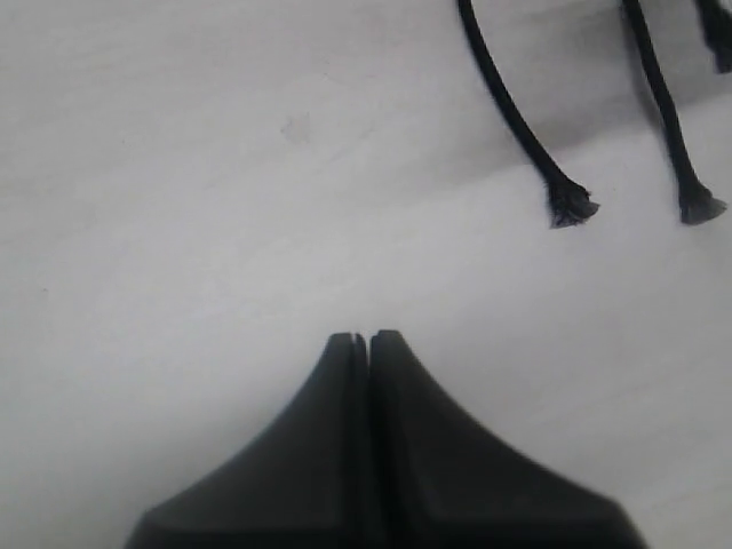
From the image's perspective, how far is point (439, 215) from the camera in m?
0.283

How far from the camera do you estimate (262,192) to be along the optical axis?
0.275 metres

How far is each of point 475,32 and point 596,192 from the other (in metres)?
0.106

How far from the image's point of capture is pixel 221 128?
0.915 feet

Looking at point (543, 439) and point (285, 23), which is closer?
point (543, 439)

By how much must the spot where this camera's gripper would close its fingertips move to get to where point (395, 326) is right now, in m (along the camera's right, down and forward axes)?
(0.013, 0.005, 0.151)

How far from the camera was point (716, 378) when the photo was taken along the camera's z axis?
0.283 meters

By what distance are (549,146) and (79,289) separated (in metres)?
0.240

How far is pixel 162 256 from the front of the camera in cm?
26.5

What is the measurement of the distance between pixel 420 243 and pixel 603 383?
11.2cm

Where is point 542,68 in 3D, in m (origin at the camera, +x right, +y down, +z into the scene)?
(0.096, -0.097, 0.303)

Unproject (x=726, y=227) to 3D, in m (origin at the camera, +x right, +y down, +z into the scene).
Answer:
(0.190, -0.012, 0.298)

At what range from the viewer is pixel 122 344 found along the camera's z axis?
0.838 feet

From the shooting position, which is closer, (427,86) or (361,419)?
(361,419)

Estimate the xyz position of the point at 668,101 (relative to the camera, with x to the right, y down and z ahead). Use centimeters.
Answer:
(16.4, -8.0, 30.7)

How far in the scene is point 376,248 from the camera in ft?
0.907

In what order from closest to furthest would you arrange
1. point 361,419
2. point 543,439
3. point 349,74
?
point 361,419, point 543,439, point 349,74

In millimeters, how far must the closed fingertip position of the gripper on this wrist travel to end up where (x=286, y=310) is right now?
151

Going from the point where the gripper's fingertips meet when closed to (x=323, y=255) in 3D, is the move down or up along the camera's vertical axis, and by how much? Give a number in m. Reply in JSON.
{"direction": "up", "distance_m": 0.029}

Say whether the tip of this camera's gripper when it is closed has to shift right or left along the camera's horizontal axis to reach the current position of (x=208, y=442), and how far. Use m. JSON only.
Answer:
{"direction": "left", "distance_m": 0.071}

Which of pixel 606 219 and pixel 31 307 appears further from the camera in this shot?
pixel 606 219

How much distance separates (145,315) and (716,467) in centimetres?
28.1

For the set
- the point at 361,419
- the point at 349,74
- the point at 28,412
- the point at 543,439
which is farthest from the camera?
the point at 349,74

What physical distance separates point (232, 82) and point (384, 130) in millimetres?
80

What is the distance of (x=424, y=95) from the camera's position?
29.4 centimetres

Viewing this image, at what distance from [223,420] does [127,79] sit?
170mm

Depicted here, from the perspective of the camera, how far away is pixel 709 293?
290mm
